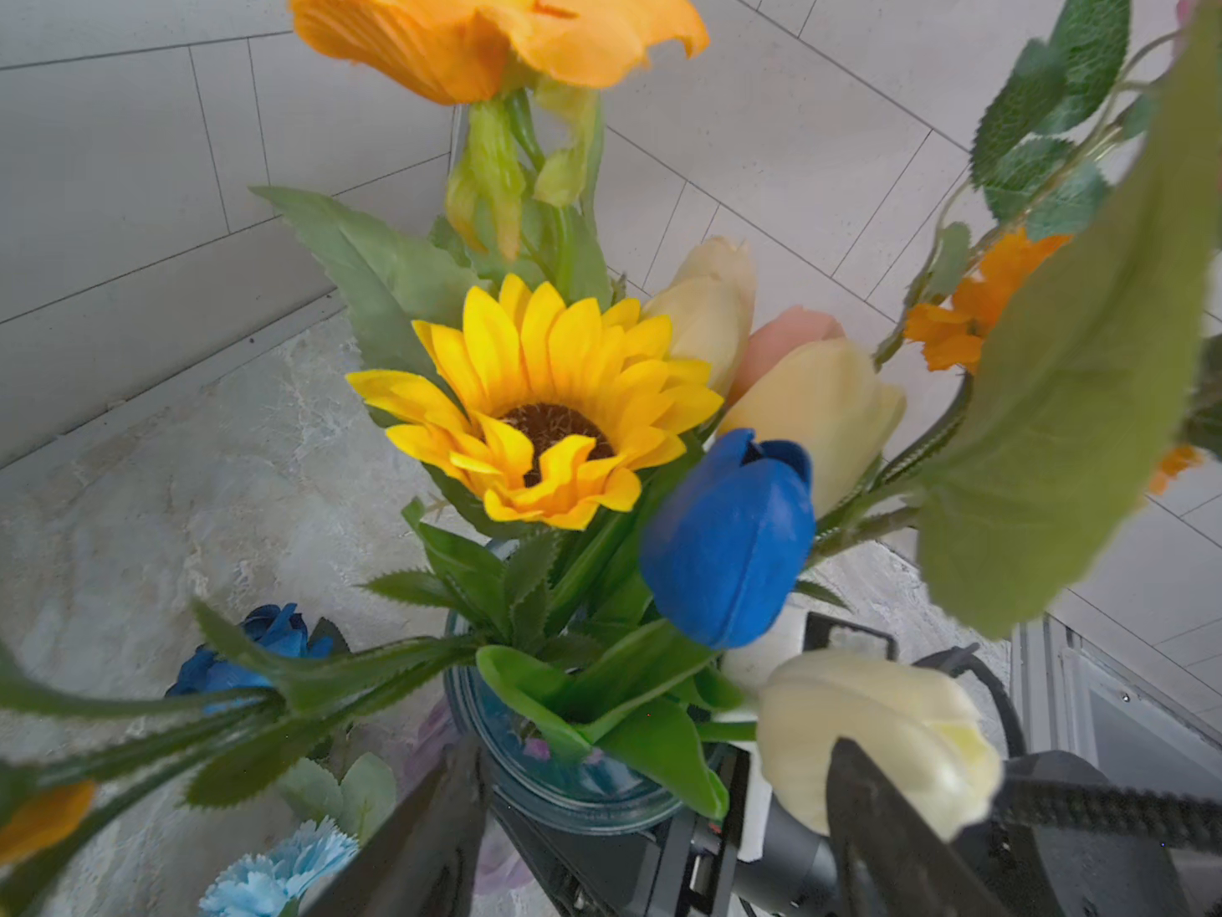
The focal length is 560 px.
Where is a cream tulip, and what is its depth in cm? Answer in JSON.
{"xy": [877, 730], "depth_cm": 9.9}
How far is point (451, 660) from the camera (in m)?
0.137
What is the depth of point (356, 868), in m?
0.064
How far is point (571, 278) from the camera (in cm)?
14.0
